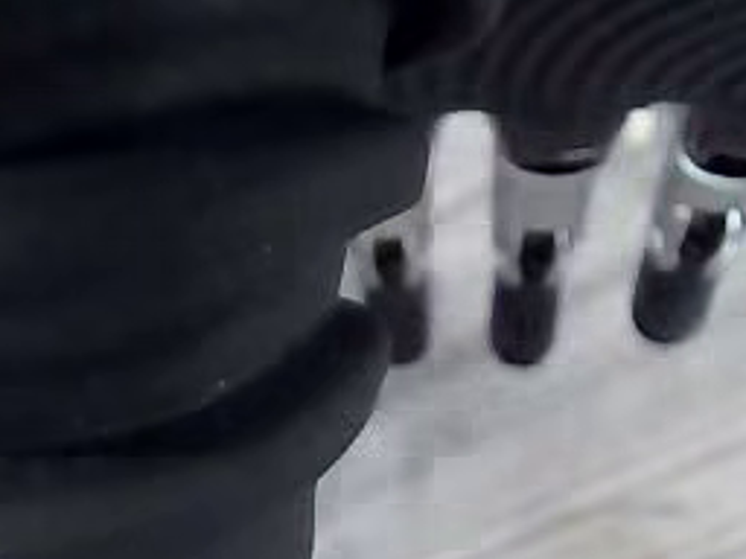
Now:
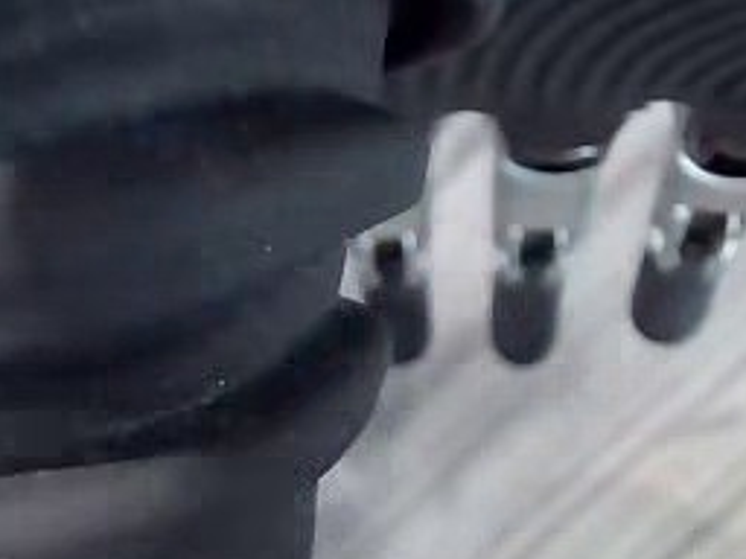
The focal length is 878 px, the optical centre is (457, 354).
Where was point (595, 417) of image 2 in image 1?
[546, 466]
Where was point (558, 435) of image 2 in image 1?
[505, 471]
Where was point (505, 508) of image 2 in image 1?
[434, 522]
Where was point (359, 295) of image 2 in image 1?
on the gripper
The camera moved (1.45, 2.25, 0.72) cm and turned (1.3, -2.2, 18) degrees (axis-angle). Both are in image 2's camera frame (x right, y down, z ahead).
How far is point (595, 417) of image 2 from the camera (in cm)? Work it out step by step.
Same point in image 1: (546, 466)
Lens distortion: small
With the camera's turn undone = (546, 466) rotated by (-1.3, 2.2, -18) degrees = (614, 448)
Parallax in y = 448 - 417 = 31 px
Pixels from centre = 448 - 354 = 94 px
Depth = (focal length · move down - pixels from centre · move ahead) / parallax = (878 · 2.25 - 94 · 0.72) / 31 = (1975.5 - 67.68) / 31 = 1907.82 / 31 = 61.5 cm
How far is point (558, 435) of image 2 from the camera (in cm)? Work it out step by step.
Same point in image 1: (505, 471)
Lens distortion: small
With the camera's turn undone = (505, 471) rotated by (-1.3, 2.2, -18) degrees = (576, 465)
Parallax in y = 465 - 435 = 30 px
Pixels from centre = 465 - 354 = 111 px
Depth = (focal length · move down - pixels from centre · move ahead) / parallax = (878 · 2.25 - 111 · 0.72) / 30 = (1975.5 - 79.92) / 30 = 1895.58 / 30 = 63.2 cm
